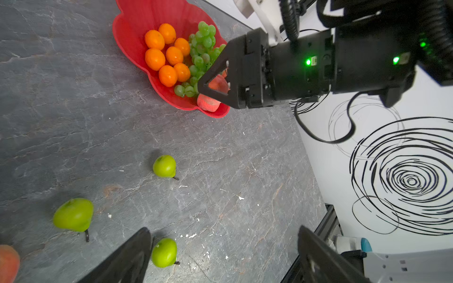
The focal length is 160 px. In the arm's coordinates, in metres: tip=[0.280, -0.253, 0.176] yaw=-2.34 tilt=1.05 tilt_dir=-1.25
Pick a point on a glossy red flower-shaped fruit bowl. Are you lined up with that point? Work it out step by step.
Glossy red flower-shaped fruit bowl: pixel (144, 15)
Spot straight below the gripper: (144, 226)
Offset right in the picture ≈ -0.068 m
Offset up in the picture ≈ 0.317 m
Picture right, in the arm's axes = (cos(yaw), sin(yaw)) = (cos(-2.34), sin(-2.34)) = (-0.696, -0.718)
Picture up, in the arm's axes = (-sin(yaw), cos(yaw)) = (0.718, -0.696)
Move = offset right × picture right + offset up × picture up = -0.068 × (-0.696, -0.718) + 0.317 × (0.718, -0.696) = (0.275, -0.172) m
Goal = tip + move = (0.280, -0.253) + (0.275, -0.172) = (0.555, -0.425) m
Length of the move = √(0.275² + (-0.172)²) = 0.324 m
Lined up (within 0.02 m)? 0.324 ≥ 0.02, so no
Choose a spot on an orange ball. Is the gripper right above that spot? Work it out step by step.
Orange ball: pixel (167, 73)
Spot straight below the gripper: (144, 226)
Offset right in the picture ≈ -0.014 m (as if seen from straight overhead; perspective puts the point's pixel right of the landing spot)
Offset up in the picture ≈ 0.222 m
Picture right, in the arm's axes = (cos(yaw), sin(yaw)) = (cos(-2.34), sin(-2.34)) = (-0.696, -0.718)
Picture up, in the arm's axes = (-sin(yaw), cos(yaw)) = (0.718, -0.696)
Move = offset right × picture right + offset up × picture up = -0.014 × (-0.696, -0.718) + 0.222 × (0.718, -0.696) = (0.169, -0.144) m
Goal = tip + move = (0.280, -0.253) + (0.169, -0.144) = (0.449, -0.397) m
Length of the move = √(0.169² + (-0.144)²) = 0.222 m
Lined up (within 0.02 m)? 0.222 ≥ 0.02, so no
